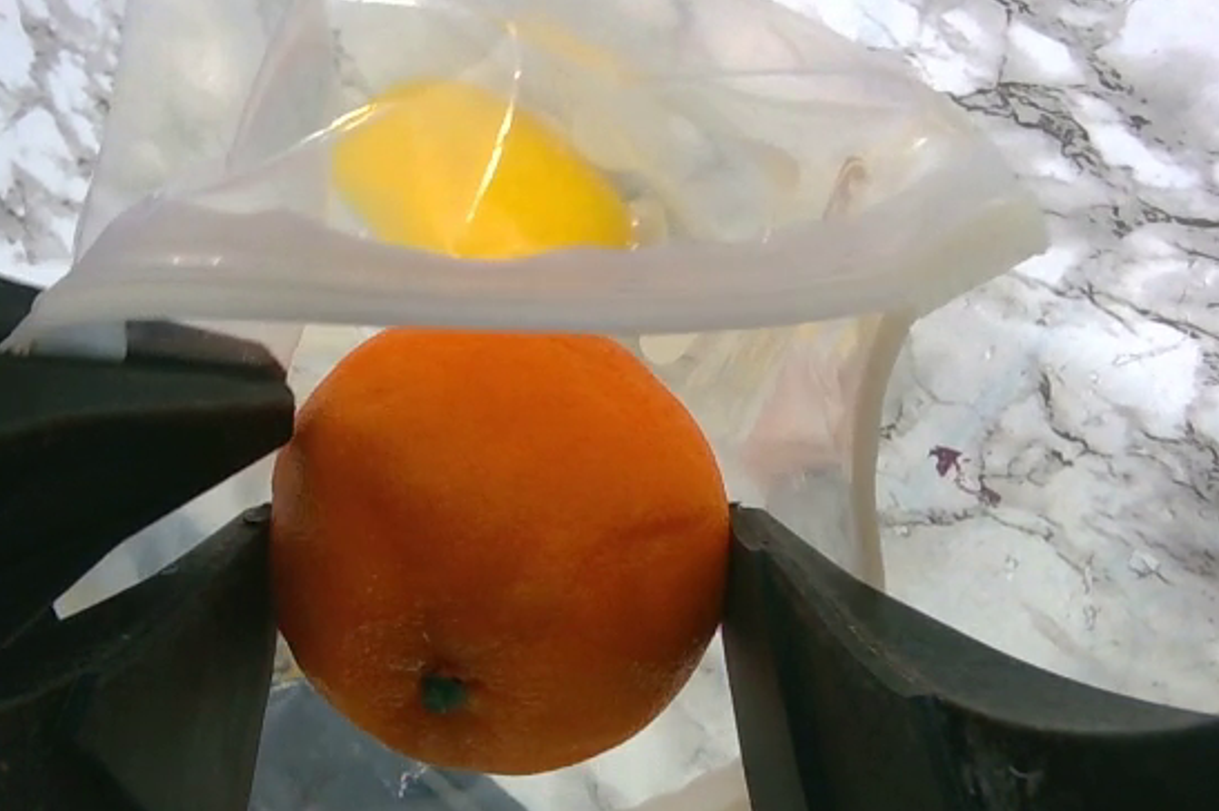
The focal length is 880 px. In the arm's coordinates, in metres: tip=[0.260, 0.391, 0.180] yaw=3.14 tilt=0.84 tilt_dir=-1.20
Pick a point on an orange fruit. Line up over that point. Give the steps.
Orange fruit: pixel (498, 542)
Going straight down, the gripper lands at: (518, 530)
Gap right in the picture: about 0.012 m, after correcting for the viewing angle (in raw pixels, the point is left of the landing spot)
Gap up in the picture: about 0.006 m
Picture right, in the arm's axes = (cos(yaw), sin(yaw)) = (cos(3.14), sin(3.14)) = (-1.000, 0.002)
Picture up, in the arm's axes = (-sin(yaw), cos(yaw)) = (-0.002, -1.000)
Move = gap right * picture right + gap up * picture up = 0.012 * (-1.000, 0.002) + 0.006 * (-0.002, -1.000) = (-0.012, -0.006) m
Goal = tip + move = (0.260, 0.391) + (-0.012, -0.006) = (0.248, 0.385) m
Distance to move = sqrt((-0.012)^2 + (-0.006)^2) = 0.013 m
Already lined up (within 0.02 m)? 0.013 < 0.02, so yes
